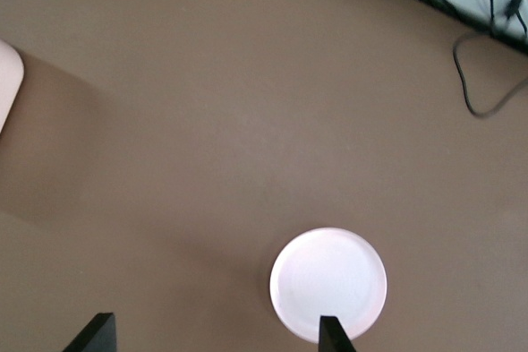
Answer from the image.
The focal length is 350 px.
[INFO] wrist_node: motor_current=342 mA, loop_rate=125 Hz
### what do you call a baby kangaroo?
A baby kangaroo is called a joey.

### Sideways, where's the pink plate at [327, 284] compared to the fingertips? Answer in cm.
Right: 14.9 cm.

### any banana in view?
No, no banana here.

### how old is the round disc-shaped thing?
I can't tell its age from a photo.

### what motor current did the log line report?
The log line reported a motor current of 342 mA.

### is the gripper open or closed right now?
It's open, with a clear gap between the two fingers.

